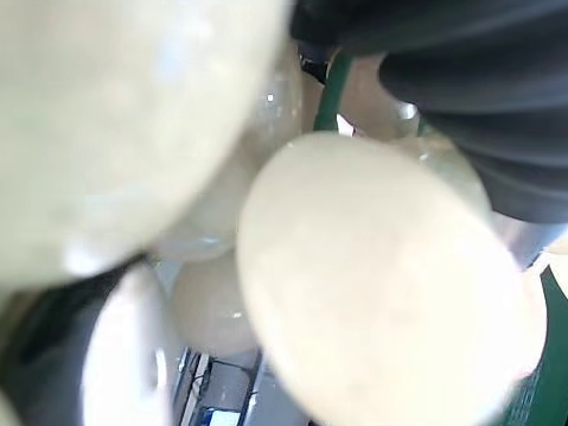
Which would the camera see as farther away: the spot at (557, 94) or the spot at (330, 122)? Return JSON.
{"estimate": "spot at (330, 122)"}
Looking at this photo, what's the depth of the spot at (349, 408) in centimeters? Return JSON.
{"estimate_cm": 6.1}
i need the depth for the spot at (117, 239)
Give it in centimeters. Return JSON.
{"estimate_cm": 6.4}
